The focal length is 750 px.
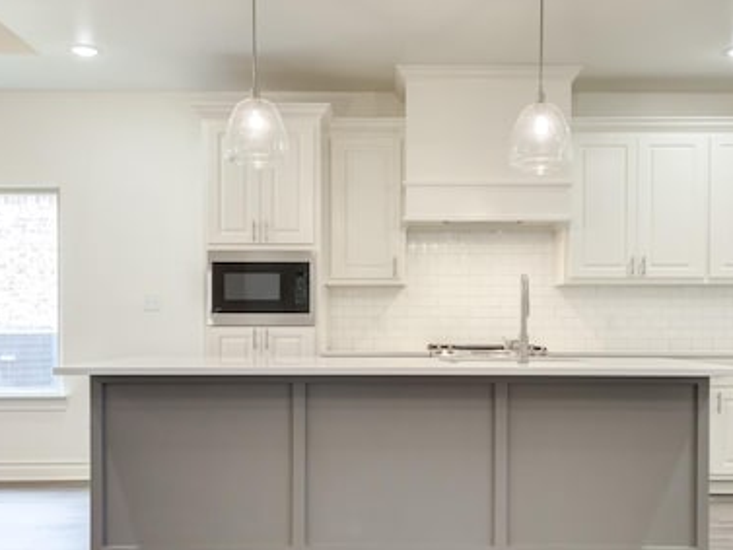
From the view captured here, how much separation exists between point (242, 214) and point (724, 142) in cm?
323

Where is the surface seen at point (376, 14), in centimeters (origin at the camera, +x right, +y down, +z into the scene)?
(5, -136, 400)

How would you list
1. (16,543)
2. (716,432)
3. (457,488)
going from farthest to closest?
(716,432) → (16,543) → (457,488)

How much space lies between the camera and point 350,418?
3.14 metres

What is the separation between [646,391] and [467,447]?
2.60 ft

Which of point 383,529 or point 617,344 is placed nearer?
point 383,529

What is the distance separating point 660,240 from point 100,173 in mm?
3898

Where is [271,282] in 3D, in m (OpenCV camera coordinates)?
(-0.60, 0.05, 4.78)

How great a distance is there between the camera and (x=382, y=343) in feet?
17.2

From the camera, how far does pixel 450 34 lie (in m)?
4.24

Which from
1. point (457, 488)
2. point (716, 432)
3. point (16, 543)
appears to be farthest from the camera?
point (716, 432)

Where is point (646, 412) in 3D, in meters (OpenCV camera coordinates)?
(1.18, 0.58, 3.09)

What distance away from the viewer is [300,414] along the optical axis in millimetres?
3127

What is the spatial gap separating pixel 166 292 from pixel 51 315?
854 mm

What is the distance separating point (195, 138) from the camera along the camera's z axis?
213 inches

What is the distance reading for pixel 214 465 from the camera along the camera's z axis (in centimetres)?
314

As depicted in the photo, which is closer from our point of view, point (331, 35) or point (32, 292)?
point (331, 35)

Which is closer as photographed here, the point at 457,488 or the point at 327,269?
the point at 457,488

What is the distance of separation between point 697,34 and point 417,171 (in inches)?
70.1

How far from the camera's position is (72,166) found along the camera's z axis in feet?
17.7

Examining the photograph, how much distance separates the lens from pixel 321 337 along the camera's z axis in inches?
189

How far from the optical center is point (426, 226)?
204 inches

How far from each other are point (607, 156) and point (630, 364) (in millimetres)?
2273
